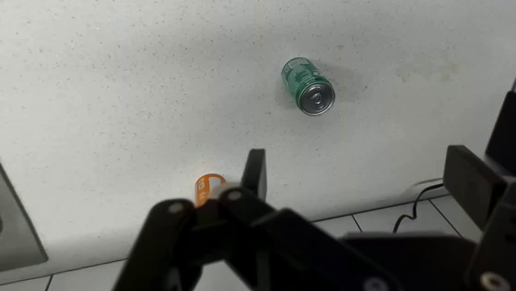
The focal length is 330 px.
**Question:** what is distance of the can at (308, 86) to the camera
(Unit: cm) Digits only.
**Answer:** 45.9

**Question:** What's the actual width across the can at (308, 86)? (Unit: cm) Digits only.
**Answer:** 5.1

